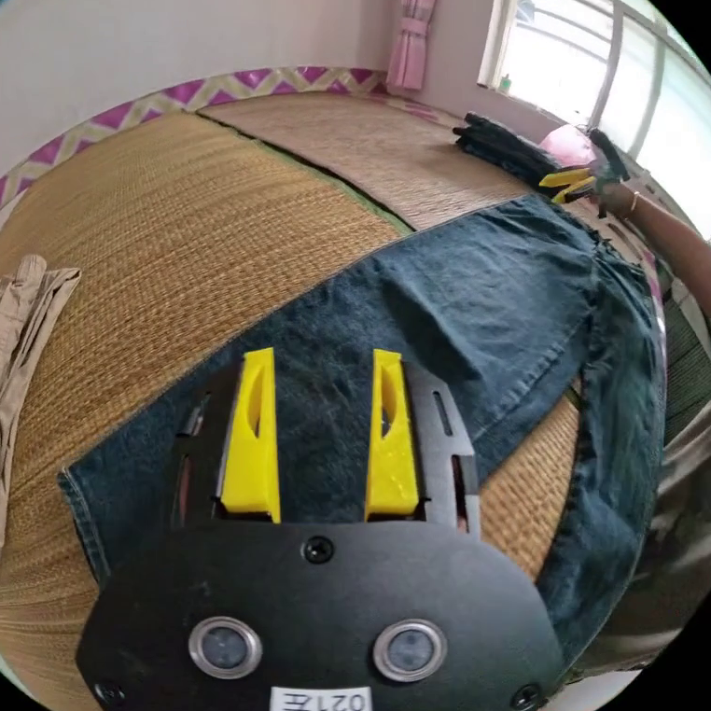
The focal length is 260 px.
Find the distance between the point at [148, 294] and the camera. Tell me briefly.

Somewhere near 220 millimeters.

the depth at the point at [286, 451]? Tell me briefly.

170 millimeters from the camera.

What distance is the point at [322, 358] from the camera at? Tell me briefly.

208 millimeters from the camera.

Is it more than 100 millimeters from the camera to the point at [377, 335]? Write 1 for yes and 0 for no.

1

At what distance from the camera does the point at [303, 211] appear? Tell me briefly.

About 313 millimeters.

Please compute the straight-line distance between the point at [322, 358] and the point at [148, 294]. Answer in a sentence.

The distance is about 204 millimeters.

I want to know how far the point at [377, 335] is from the point at [385, 346]. Answer in a sentence.

They're about 13 millimeters apart.

does the point at [385, 346] exceed 330 millimeters in distance from the camera
Write 1 for yes and 0 for no.

0

